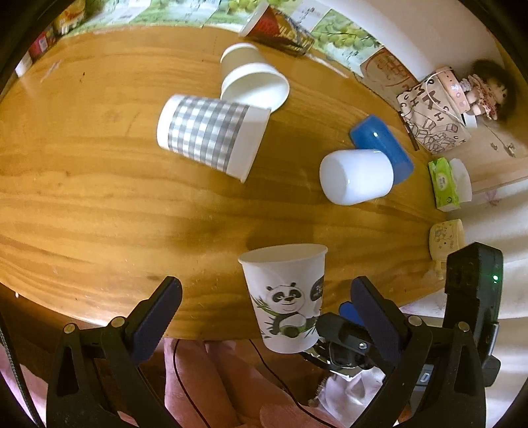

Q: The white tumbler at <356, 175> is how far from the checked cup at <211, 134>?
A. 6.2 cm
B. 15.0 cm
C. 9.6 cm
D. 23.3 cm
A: B. 15.0 cm
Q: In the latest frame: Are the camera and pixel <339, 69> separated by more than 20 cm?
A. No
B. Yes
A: B. Yes
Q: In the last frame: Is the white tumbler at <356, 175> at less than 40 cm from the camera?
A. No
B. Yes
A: B. Yes
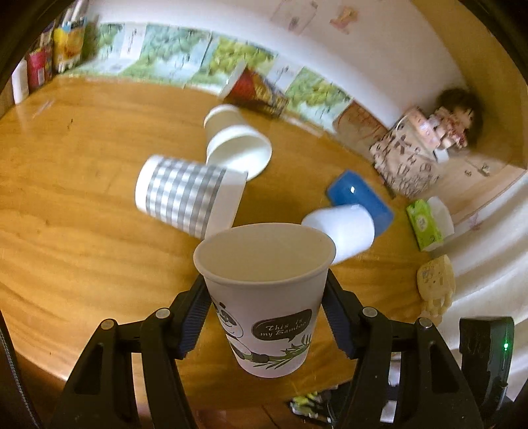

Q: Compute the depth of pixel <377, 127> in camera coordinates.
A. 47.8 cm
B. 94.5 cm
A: A. 47.8 cm
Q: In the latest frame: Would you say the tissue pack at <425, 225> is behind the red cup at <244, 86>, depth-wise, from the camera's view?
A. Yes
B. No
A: A. Yes
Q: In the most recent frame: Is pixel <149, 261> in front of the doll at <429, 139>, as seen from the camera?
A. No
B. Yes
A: B. Yes
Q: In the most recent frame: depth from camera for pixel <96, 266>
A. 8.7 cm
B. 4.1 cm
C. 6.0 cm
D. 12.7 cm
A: D. 12.7 cm
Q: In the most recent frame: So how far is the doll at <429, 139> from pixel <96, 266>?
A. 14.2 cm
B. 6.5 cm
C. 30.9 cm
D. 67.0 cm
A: D. 67.0 cm
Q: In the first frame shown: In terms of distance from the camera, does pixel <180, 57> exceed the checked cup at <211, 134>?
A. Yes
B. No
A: A. Yes
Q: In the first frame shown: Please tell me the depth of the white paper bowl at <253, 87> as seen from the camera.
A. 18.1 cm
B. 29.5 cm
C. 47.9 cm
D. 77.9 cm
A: A. 18.1 cm
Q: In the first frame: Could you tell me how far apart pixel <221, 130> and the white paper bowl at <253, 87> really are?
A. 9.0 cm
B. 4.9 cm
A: A. 9.0 cm
